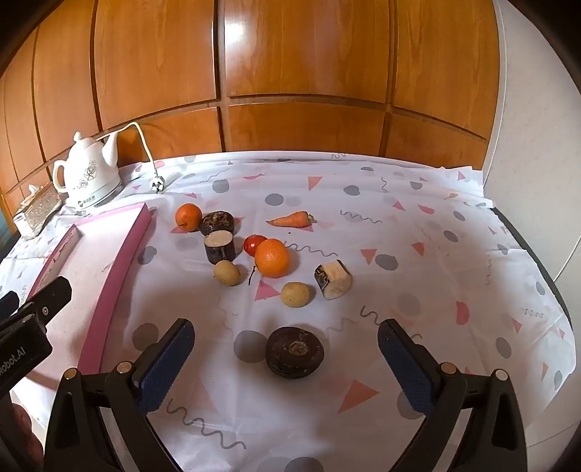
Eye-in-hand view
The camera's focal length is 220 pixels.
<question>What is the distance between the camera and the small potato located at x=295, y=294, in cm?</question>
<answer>19.8 cm</answer>
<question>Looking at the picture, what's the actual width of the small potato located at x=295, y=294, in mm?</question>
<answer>27 mm</answer>
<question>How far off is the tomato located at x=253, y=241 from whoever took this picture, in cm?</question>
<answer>25.0 cm</answer>
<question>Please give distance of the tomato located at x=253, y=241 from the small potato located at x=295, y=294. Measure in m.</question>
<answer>0.085 m</answer>
